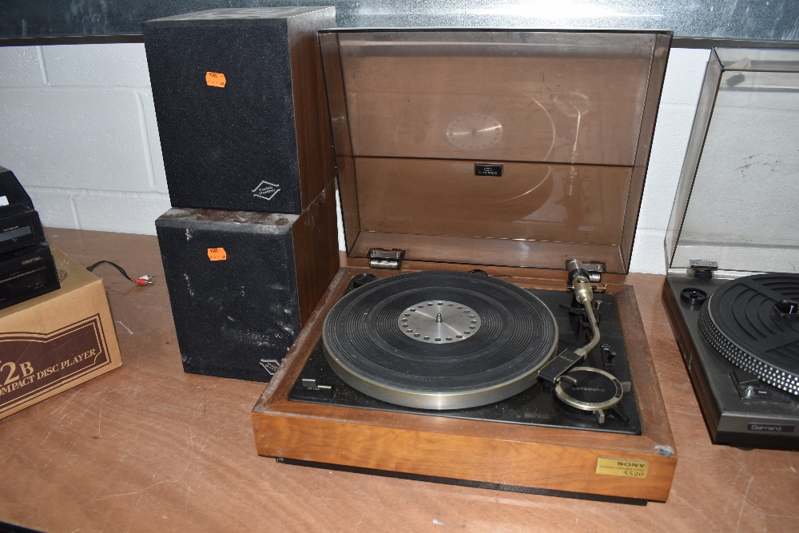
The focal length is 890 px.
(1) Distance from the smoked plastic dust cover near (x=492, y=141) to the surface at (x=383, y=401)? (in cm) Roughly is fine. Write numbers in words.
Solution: Forty centimetres.
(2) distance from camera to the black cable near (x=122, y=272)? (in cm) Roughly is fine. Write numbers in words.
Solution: One hundred thirty-four centimetres.
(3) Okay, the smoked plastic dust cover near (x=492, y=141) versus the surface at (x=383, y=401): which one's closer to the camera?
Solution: The surface at (x=383, y=401).
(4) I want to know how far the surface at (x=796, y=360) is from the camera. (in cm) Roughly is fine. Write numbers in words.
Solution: Ninety-two centimetres.
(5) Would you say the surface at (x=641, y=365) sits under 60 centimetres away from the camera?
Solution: Nope.
